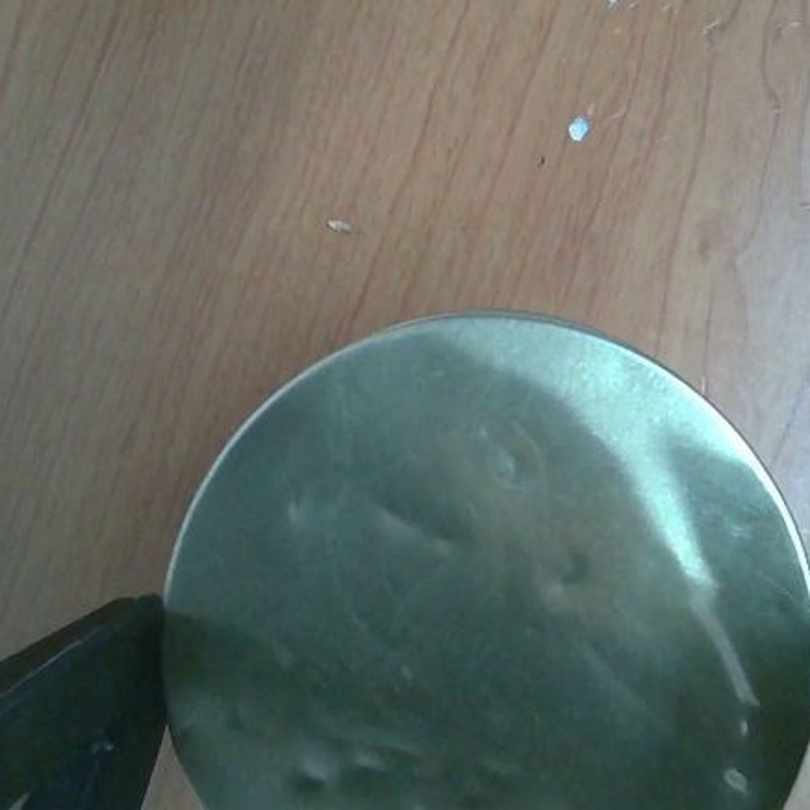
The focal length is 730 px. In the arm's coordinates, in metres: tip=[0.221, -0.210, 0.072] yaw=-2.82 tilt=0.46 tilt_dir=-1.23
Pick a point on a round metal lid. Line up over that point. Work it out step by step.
Round metal lid: pixel (490, 579)
Going straight down, the gripper lands at: (506, 645)
Gap right in the image ≈ -0.002 m
Gap up in the image ≈ 0.010 m
Image right, in the arm's axes = (cos(yaw), sin(yaw)) = (cos(-2.82), sin(-2.82)) = (-0.949, -0.316)
Image up, in the arm's axes = (-sin(yaw), cos(yaw)) = (0.316, -0.949)
Move = gap right × image right + gap up × image up = -0.002 × (-0.949, -0.316) + 0.010 × (0.316, -0.949) = (0.005, -0.009) m
Goal = tip + move = (0.221, -0.210) + (0.005, -0.009) = (0.226, -0.219) m
Length of the move = √(0.005² + (-0.009)²) = 0.010 m
Lined up before the move (within 0.02 m)? 0.010 < 0.02, so yes
